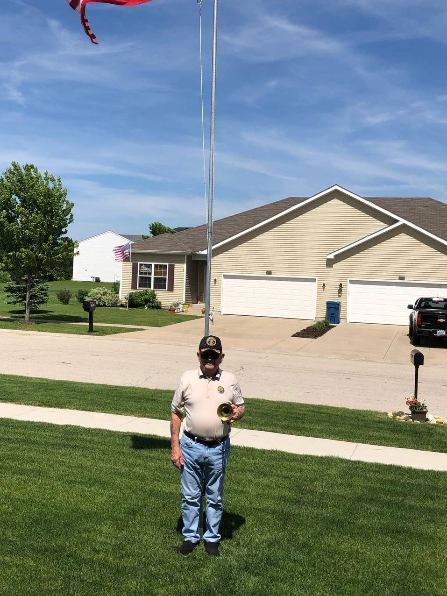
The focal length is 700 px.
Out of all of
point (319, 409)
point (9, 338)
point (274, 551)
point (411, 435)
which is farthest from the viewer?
point (9, 338)

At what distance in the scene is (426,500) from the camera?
7.86m

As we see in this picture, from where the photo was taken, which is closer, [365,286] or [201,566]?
[201,566]

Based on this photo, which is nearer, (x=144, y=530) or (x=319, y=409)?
(x=144, y=530)

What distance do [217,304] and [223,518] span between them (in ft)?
105

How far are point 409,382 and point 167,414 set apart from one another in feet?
26.0

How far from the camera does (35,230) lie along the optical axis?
90.1 ft

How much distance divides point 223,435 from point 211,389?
40cm

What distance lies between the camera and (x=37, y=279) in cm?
3242

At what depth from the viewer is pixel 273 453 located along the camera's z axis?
9.74 meters

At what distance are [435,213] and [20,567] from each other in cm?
3951

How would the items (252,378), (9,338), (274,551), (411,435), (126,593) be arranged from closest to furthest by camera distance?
1. (126,593)
2. (274,551)
3. (411,435)
4. (252,378)
5. (9,338)

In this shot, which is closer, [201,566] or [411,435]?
[201,566]

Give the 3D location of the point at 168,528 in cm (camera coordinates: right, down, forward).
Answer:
(-51, 212, 652)

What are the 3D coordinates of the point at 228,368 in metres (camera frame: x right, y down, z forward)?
(0.13, 1.90, 19.01)

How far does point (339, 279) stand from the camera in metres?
36.4

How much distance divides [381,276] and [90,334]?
1599 cm

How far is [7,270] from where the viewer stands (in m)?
28.3

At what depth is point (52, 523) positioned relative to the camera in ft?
21.0

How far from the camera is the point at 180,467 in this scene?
6.20 meters

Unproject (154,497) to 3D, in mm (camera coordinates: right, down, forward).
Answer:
(-727, 2083, 7404)

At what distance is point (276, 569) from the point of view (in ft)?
19.0

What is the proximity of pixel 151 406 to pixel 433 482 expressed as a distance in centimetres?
562
